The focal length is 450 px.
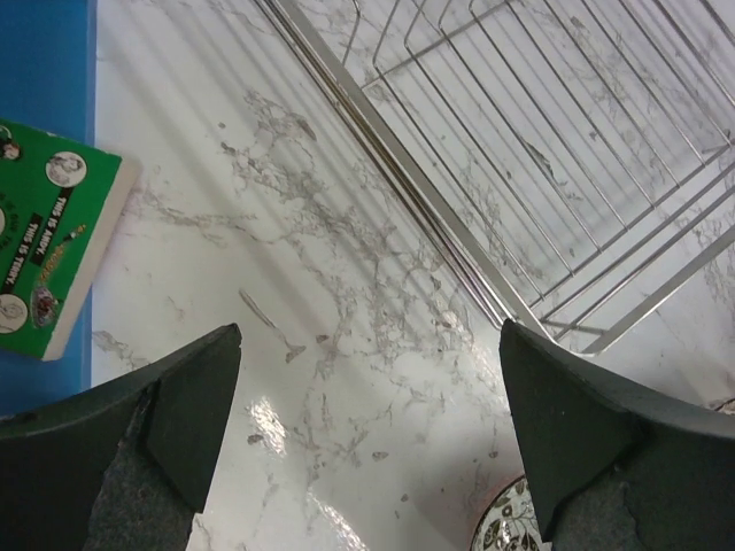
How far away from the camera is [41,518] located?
63 mm

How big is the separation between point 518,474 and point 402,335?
0.428ft

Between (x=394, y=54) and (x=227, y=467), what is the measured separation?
32.5 cm

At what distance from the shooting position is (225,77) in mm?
328

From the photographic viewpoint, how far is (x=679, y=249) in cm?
36.5

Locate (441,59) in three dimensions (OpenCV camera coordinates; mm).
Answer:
(53, -174, 356)

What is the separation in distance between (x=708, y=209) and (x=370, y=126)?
298 millimetres

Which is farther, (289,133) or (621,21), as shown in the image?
(621,21)

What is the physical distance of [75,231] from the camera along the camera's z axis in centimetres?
26.8

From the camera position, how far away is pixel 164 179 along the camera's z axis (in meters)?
0.312

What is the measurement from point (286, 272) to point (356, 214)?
0.217 feet

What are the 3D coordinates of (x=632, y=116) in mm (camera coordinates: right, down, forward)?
(217, -136, 375)

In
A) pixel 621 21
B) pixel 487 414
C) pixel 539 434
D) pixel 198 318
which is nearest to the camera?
pixel 539 434

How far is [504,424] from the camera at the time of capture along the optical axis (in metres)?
0.325

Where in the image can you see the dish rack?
(402, 177)

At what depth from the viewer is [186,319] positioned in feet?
0.992

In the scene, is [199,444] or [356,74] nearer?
[199,444]

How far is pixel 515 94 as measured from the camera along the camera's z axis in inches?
14.22
